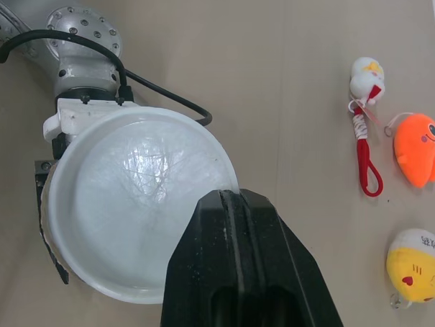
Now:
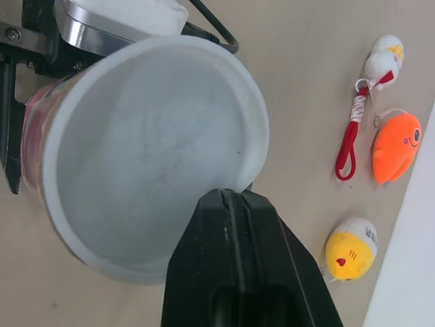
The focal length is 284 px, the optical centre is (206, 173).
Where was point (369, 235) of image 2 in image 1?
[428, 244]
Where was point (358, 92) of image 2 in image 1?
[353, 113]
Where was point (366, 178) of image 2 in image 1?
[403, 187]
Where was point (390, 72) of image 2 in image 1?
[374, 86]
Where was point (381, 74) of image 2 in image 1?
[367, 91]
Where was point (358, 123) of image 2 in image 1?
[366, 139]
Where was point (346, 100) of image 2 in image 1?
[346, 123]
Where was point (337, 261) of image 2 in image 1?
[403, 280]
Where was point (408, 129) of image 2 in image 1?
[422, 127]
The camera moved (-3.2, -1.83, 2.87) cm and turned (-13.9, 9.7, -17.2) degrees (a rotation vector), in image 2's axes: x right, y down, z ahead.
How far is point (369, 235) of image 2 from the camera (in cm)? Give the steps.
Match in image 1: (428, 244)
Lens distortion: small
With the camera's turn undone = (428, 244) rotated by (13.9, -9.7, 17.2) degrees = (335, 218)
Shift in x = 335 - 369 = -34 px
Pixels from centre = 335 - 206 = 129 px
Depth = (focal length · move right - pixels from centre · move ahead) / shift = (284 · (-3.2) - 129 · 2.87) / (-34) = (-908.8 - 370.23) / (-34) = -1279.03 / (-34) = 37.6 cm
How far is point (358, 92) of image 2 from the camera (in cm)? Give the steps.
Match in image 1: (353, 113)
Lens distortion: small
With the camera's turn undone = (353, 113) rotated by (13.9, -9.7, 17.2) degrees = (325, 85)
Shift in x = 325 - 358 = -33 px
Pixels from centre = 325 - 206 = 119 px
Depth = (focal length · move right - pixels from centre · move ahead) / shift = (284 · (-3.2) - 119 · 2.87) / (-33) = (-908.8 - 341.53) / (-33) = -1250.33 / (-33) = 37.9 cm
